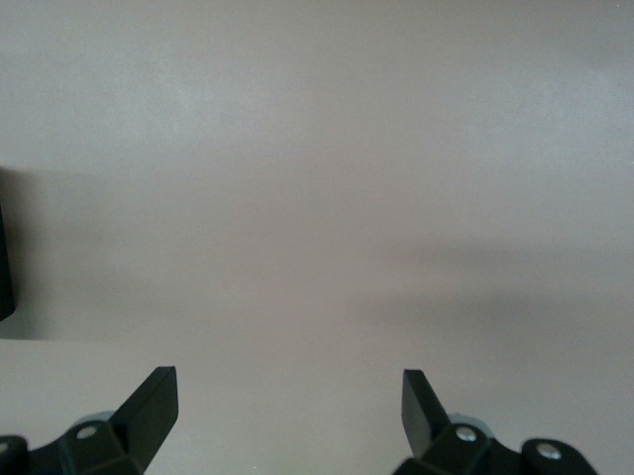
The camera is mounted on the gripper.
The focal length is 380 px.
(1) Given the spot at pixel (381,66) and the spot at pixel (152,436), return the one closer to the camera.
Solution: That's the spot at pixel (152,436).
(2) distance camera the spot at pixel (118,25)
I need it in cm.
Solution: About 48.0cm.
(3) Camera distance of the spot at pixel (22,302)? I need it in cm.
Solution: Approximately 56.0cm.
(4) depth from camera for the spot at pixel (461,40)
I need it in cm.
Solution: The camera is 47.3cm from the spot at pixel (461,40).
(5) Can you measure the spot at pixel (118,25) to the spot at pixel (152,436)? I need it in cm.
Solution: My estimate is 52.6cm.
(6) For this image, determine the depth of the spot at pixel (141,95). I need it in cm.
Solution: The spot at pixel (141,95) sits about 49.7cm away.
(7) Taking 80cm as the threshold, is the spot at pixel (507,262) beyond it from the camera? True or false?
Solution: False.
